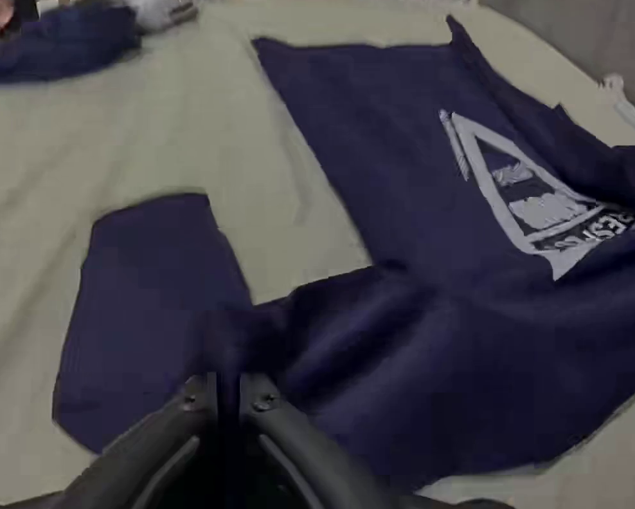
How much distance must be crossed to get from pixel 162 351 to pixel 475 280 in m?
0.210

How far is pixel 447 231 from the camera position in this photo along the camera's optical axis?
0.282 m

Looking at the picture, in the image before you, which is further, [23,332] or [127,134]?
[127,134]

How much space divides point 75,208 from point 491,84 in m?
0.537

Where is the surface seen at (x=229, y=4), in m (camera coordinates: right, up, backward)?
(-0.159, 0.527, -0.635)

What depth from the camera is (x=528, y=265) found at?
0.267 metres

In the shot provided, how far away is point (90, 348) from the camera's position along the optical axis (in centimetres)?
18.0

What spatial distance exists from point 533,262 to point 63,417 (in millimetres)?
343

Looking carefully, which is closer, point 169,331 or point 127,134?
point 169,331

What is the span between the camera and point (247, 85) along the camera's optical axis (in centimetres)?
39.9

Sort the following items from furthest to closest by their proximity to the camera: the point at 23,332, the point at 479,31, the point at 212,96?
the point at 479,31 → the point at 212,96 → the point at 23,332

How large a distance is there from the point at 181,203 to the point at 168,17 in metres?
0.456

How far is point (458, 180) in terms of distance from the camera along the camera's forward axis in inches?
12.77

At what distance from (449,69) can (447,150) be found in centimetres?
21.9

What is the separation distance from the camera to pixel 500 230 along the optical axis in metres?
0.295

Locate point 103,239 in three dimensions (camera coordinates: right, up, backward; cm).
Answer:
(-15.5, 1.0, -23.5)

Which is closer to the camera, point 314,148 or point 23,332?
point 23,332

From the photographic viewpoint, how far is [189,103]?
362 millimetres

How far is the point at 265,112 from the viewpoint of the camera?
0.363m

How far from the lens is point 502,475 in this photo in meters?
0.166

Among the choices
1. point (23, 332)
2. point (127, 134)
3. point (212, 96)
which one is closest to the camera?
point (23, 332)

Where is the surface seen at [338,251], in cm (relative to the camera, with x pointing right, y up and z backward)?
(1.5, 0.2, -26.5)

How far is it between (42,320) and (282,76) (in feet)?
1.210
